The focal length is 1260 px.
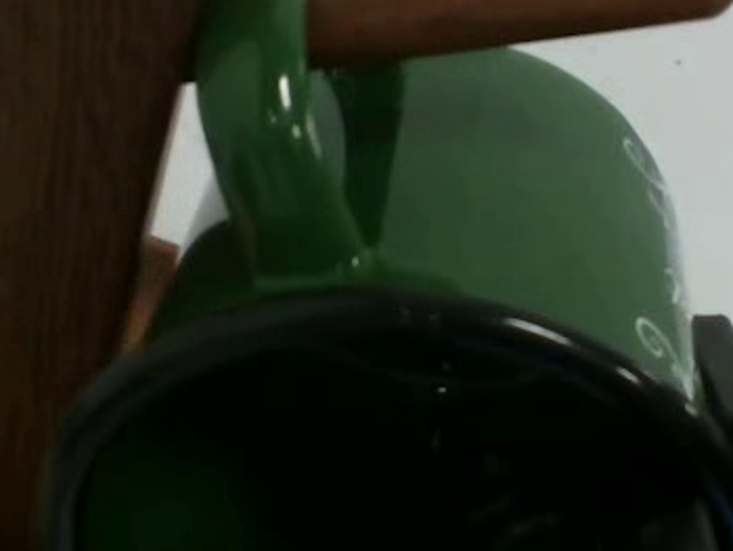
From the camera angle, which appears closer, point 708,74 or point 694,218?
point 694,218

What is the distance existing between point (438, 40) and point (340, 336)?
0.128ft

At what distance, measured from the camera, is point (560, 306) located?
13.7 centimetres

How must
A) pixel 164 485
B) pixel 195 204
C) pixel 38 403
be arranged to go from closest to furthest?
pixel 164 485 → pixel 38 403 → pixel 195 204

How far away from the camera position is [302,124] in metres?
0.139

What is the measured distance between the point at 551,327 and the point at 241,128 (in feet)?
0.131

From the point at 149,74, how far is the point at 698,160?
0.288 meters

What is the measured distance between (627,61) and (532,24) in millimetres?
295

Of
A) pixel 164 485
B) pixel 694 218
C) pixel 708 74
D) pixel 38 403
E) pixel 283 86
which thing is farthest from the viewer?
pixel 708 74

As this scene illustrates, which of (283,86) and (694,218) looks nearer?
(283,86)

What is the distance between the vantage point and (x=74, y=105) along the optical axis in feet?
0.495

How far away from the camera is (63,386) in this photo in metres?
0.189

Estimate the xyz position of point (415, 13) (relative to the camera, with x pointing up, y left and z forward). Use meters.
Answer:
(0.031, -0.006, 0.148)

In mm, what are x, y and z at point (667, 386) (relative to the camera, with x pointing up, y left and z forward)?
(-12, -32, 136)

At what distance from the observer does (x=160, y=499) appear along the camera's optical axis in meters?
0.161

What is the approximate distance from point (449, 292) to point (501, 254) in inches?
0.43

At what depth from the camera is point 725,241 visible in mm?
377

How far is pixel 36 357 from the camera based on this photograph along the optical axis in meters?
0.184

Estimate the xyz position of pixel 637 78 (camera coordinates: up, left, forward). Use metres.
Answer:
(0.067, -0.092, 0.424)

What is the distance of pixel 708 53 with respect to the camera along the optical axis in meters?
0.448

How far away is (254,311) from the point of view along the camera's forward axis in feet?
0.445

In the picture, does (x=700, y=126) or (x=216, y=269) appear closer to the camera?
(x=216, y=269)

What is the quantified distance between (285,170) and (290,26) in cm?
1.9
